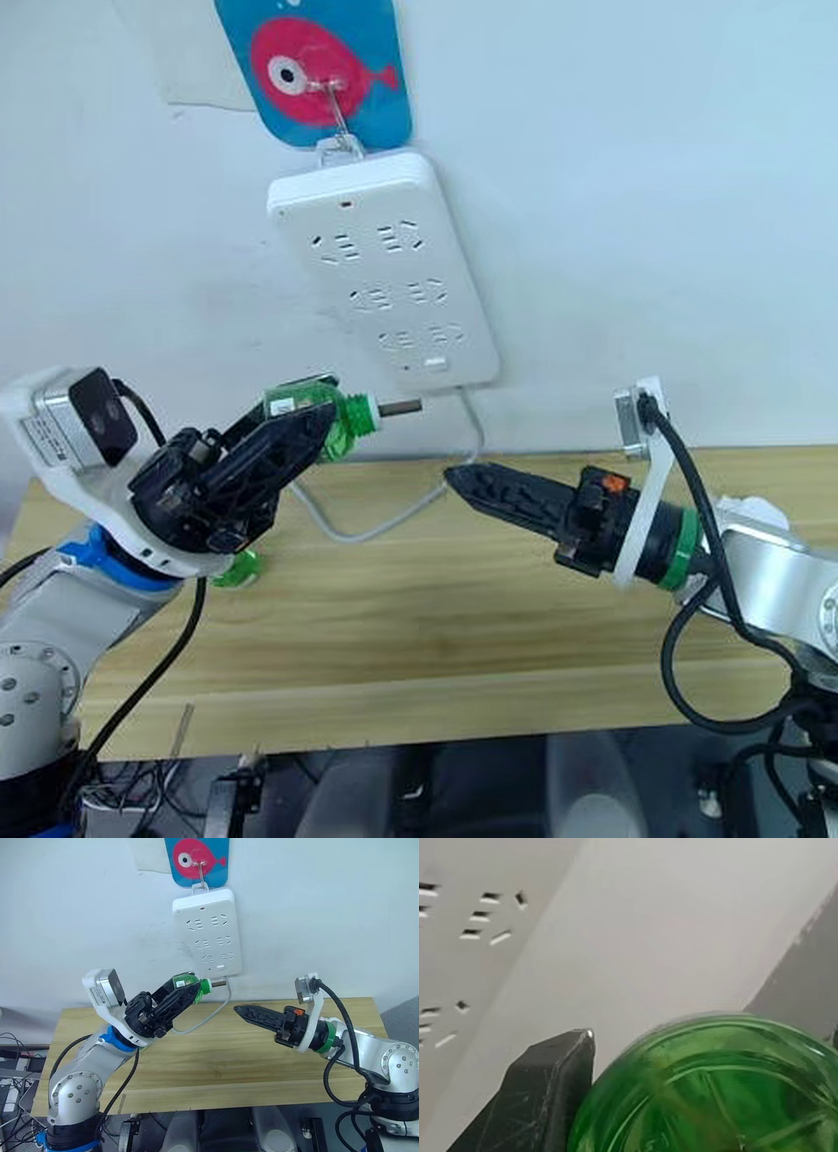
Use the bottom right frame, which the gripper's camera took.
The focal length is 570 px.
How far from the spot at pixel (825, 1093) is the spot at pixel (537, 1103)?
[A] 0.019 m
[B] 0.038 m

[B]

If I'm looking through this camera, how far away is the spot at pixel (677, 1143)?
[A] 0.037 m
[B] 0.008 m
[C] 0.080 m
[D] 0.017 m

[C]

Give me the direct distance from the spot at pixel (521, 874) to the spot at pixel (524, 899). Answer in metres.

0.014 m

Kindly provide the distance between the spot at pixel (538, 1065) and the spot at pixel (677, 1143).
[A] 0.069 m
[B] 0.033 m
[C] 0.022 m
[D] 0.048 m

[C]

